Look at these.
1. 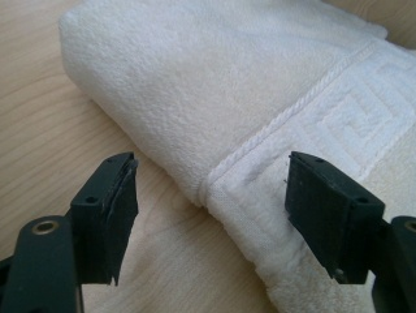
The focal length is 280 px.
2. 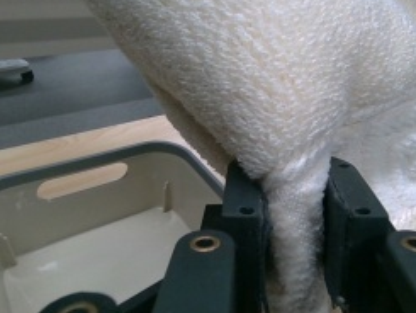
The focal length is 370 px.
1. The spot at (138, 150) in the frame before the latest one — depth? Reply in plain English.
From where the picture was taken, the spot at (138, 150) in the frame before the latest one is about 16.7 cm away.
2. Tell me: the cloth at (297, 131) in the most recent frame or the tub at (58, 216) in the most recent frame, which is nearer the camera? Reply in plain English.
When the cloth at (297, 131) in the most recent frame and the tub at (58, 216) in the most recent frame are compared by distance to the camera, the closer is the cloth.
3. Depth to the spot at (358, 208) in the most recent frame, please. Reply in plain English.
The depth of the spot at (358, 208) in the most recent frame is 7.3 cm.
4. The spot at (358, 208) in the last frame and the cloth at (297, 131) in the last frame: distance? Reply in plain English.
A string stretched from the spot at (358, 208) in the last frame to the cloth at (297, 131) in the last frame would measure 2.2 cm.
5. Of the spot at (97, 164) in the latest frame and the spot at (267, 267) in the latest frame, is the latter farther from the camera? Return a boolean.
false
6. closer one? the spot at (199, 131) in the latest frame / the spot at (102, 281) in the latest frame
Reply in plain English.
Looking at the spot at (199, 131) in the latest frame and the spot at (102, 281) in the latest frame, the camera sits closer to the spot at (199, 131) in the latest frame.
